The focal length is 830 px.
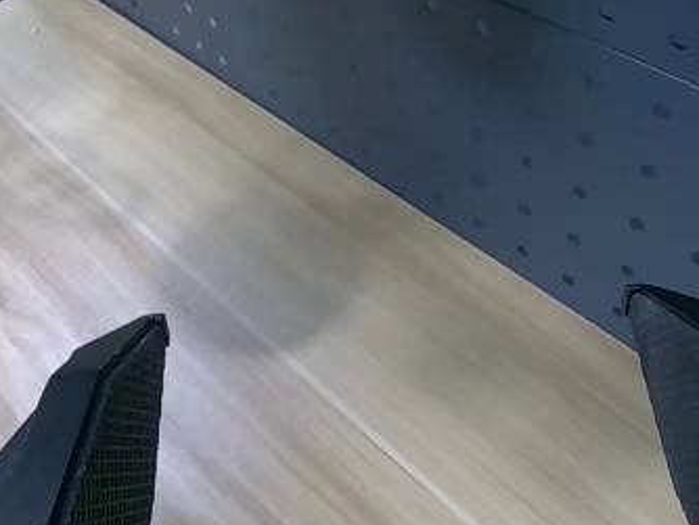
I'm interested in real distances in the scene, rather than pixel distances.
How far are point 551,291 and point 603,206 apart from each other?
0.06 m

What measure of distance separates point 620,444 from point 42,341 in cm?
23.1

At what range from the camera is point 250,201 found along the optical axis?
15.10 inches

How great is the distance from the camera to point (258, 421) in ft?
1.01

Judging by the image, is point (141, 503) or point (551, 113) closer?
point (141, 503)

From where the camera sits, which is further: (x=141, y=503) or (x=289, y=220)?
(x=289, y=220)

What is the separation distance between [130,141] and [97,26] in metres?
0.11

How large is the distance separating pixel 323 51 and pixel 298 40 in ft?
0.05

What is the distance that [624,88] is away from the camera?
242 mm

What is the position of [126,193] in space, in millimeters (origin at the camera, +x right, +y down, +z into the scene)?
(-107, -33, 395)

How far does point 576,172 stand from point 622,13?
0.06m

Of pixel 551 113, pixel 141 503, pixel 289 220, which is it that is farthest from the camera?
pixel 289 220

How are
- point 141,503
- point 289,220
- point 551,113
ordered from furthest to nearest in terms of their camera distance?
point 289,220 > point 551,113 > point 141,503

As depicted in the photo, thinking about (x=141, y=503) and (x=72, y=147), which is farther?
(x=72, y=147)

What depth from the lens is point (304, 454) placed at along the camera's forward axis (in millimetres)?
296

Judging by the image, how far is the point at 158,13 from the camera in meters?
0.46

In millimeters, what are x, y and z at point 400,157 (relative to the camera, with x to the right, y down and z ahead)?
(22, -45, 355)

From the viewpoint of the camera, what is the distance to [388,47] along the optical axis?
31.7cm

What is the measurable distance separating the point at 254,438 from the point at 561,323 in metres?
0.13

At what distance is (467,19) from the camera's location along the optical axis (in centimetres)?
27.6

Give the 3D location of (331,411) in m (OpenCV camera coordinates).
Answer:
(-0.007, 0.055, 0.307)

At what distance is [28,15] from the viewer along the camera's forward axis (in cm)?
50.4

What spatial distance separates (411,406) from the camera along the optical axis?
30.5 cm
